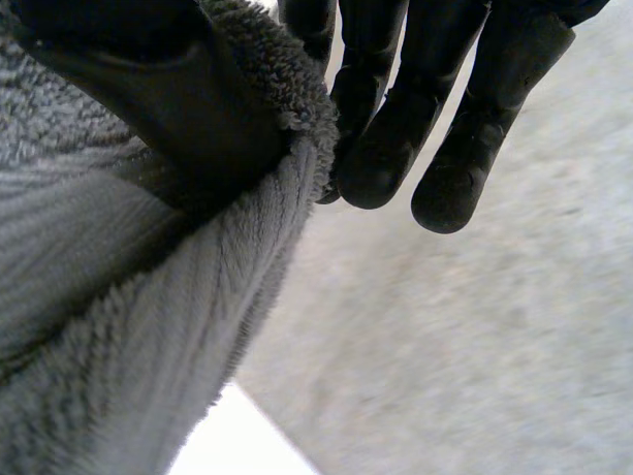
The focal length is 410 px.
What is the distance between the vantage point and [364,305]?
2.305 ft

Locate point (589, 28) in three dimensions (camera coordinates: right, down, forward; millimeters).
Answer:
(431, -331, 635)

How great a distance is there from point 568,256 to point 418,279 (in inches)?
8.63

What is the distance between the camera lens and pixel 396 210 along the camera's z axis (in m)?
0.715

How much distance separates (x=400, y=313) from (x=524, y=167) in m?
0.304

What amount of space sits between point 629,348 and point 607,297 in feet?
0.225

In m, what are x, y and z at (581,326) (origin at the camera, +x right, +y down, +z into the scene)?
(0.370, 0.125, 0.564)

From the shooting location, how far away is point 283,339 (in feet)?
2.469

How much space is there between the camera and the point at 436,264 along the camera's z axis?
2.184ft

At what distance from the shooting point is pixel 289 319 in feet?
2.481

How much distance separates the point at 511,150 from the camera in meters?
0.652

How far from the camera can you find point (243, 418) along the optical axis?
683mm

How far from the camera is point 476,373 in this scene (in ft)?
1.992

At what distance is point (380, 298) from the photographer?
0.693m

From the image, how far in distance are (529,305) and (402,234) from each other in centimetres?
22.2

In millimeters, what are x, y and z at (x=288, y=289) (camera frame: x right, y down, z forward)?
(-52, 98, 770)

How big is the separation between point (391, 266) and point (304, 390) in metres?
0.266

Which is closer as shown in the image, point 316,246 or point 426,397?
point 426,397

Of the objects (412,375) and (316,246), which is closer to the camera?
(412,375)

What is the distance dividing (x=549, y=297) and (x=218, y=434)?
52.6 cm
